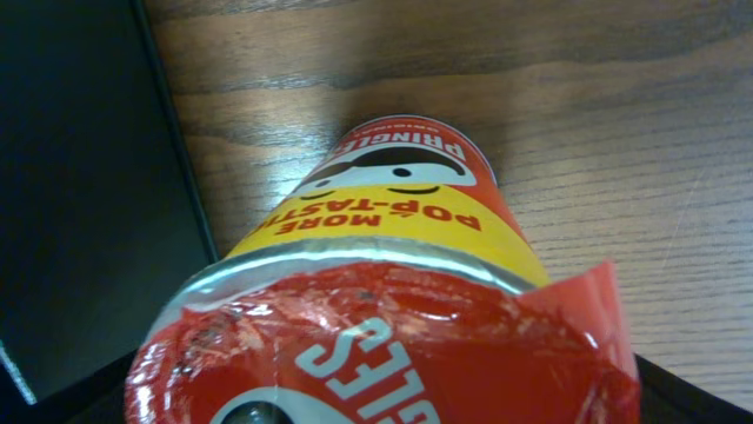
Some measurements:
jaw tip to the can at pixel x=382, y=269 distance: 2.0 in
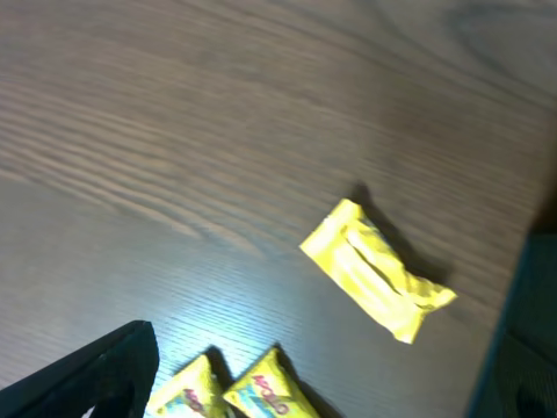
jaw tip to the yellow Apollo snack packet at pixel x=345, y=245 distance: 7.7 in
